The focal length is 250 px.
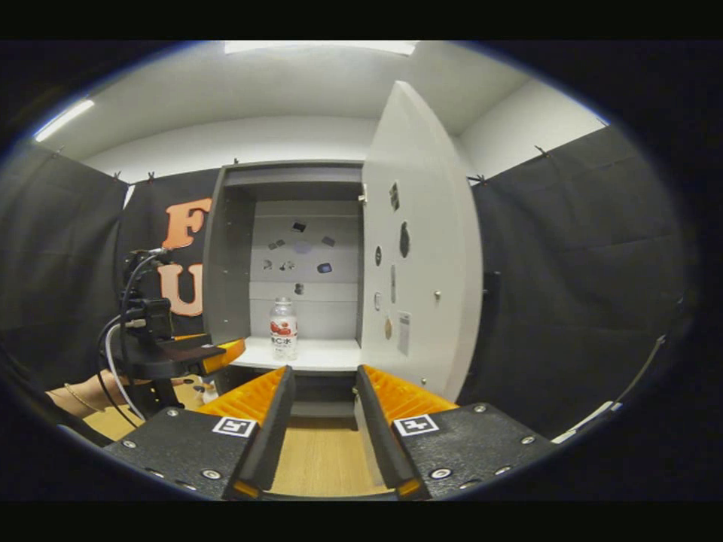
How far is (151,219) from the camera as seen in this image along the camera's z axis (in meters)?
0.745

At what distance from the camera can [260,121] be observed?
156.2cm

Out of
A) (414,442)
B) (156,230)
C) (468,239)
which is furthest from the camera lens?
(156,230)

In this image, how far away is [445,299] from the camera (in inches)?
6.15

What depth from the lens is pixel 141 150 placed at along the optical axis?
1.235m

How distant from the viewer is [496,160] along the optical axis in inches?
67.14

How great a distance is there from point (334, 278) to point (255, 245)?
30.4 cm

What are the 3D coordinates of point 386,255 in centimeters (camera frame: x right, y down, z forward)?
(3.4, -2.3, 32.0)

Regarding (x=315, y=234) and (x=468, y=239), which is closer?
(x=468, y=239)

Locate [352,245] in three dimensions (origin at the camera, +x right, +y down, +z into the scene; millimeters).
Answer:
(-28, -98, 812)

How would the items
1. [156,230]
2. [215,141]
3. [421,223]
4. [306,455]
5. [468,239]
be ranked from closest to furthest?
1. [468,239]
2. [421,223]
3. [306,455]
4. [156,230]
5. [215,141]

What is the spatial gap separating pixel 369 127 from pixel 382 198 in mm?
1999

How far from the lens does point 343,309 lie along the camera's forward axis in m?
0.802

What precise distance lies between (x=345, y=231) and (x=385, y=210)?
0.501m

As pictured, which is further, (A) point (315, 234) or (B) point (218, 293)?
(A) point (315, 234)

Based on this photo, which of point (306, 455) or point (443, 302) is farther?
point (306, 455)

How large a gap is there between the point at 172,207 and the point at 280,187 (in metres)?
0.634

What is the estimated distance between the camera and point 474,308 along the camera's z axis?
13.3 cm

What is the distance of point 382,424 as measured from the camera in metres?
0.078

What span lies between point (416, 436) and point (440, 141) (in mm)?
198

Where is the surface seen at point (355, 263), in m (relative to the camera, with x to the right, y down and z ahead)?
(-0.021, -0.028, 0.811)

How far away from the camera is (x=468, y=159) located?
2047 mm

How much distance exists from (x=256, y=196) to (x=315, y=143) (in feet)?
4.381
